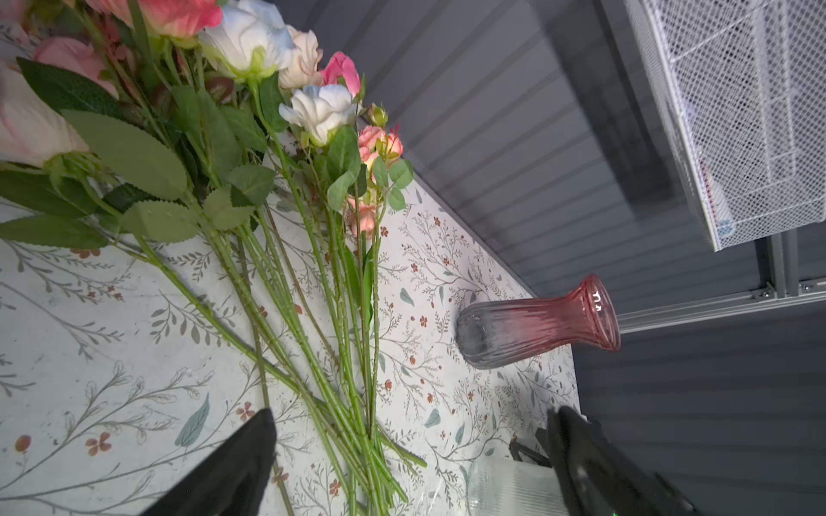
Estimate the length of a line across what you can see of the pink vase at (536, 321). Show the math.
Real size: about 22.8 cm
Edge pixels: (457, 333), (614, 311)
Size in pixels = sqrt((614 - 457)^2 + (333 - 311)^2) = 159 px
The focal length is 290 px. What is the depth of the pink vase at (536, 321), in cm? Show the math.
Depth = focal length * real size / size in pixels = 290 * 22.8 / 159 = 41.6 cm
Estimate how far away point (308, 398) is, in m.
0.265
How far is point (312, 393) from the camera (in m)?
0.298
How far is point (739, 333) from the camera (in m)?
0.669
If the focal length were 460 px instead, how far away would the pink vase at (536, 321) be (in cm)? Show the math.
Depth = focal length * real size / size in pixels = 460 * 22.8 / 159 = 66.0 cm
